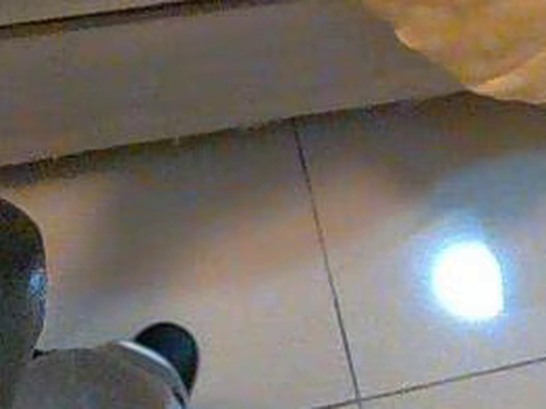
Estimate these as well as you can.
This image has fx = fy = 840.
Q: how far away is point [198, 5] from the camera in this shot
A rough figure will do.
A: 0.49 metres
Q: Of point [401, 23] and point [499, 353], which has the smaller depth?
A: point [401, 23]
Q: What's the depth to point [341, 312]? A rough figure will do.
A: 0.71 metres
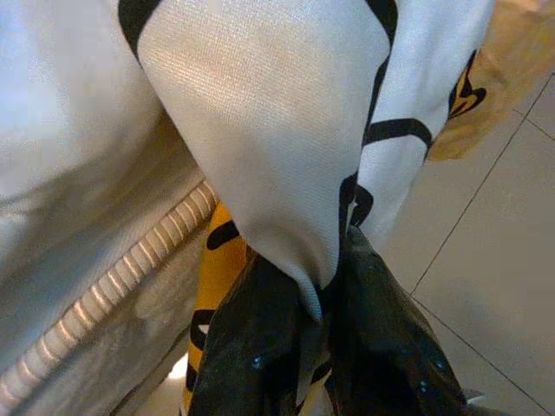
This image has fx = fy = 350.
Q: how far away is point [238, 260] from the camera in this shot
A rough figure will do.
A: 0.10 metres
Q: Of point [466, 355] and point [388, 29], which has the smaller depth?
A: point [388, 29]
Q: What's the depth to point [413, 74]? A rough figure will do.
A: 0.10 metres
